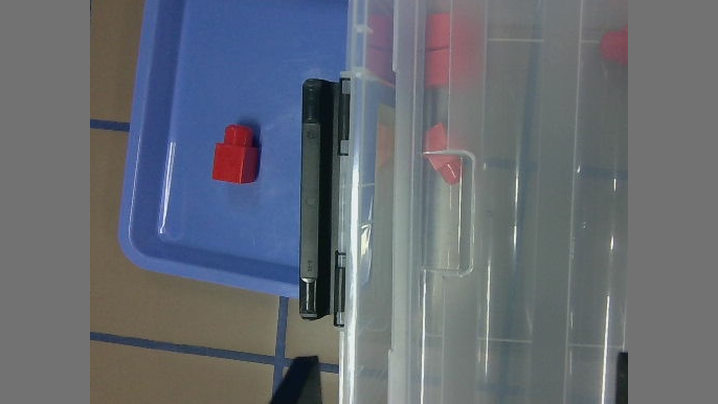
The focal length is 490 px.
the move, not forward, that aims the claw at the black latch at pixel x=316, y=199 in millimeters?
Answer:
Left: 94 mm, up: 29 mm
